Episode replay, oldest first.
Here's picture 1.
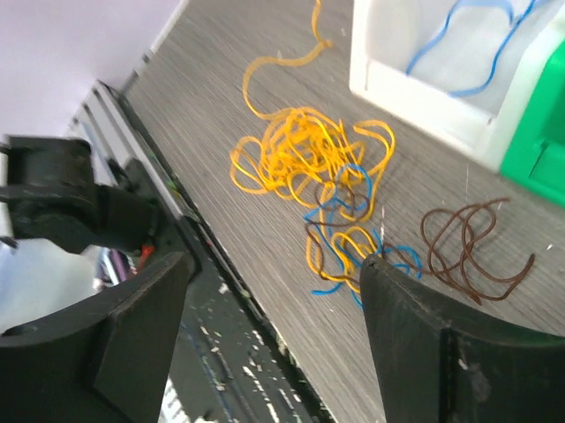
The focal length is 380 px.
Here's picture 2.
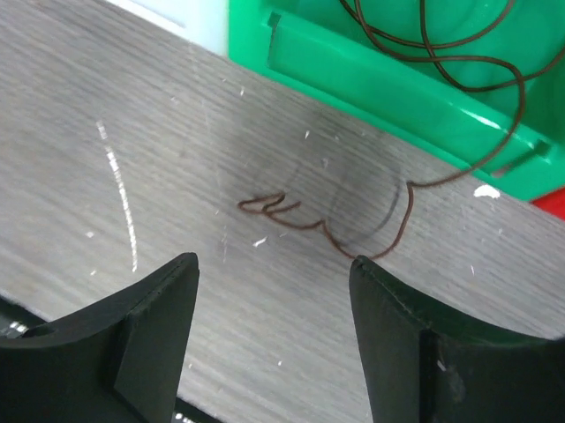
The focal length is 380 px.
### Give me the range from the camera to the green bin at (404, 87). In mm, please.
About 121 mm

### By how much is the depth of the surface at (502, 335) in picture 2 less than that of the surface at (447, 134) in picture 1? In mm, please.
156 mm

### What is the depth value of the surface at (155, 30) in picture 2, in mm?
About 169 mm

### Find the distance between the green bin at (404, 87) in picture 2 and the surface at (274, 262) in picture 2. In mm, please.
About 106 mm

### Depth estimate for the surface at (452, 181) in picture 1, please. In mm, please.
About 252 mm

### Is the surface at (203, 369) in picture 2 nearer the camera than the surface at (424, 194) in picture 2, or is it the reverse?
The surface at (424, 194) in picture 2

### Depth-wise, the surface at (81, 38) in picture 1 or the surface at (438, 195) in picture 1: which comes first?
The surface at (438, 195) in picture 1

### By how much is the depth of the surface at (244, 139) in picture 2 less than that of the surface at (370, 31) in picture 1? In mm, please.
72 mm

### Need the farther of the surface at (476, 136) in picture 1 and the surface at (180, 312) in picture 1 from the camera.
The surface at (476, 136) in picture 1

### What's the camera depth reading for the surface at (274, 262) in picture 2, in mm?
About 193 mm

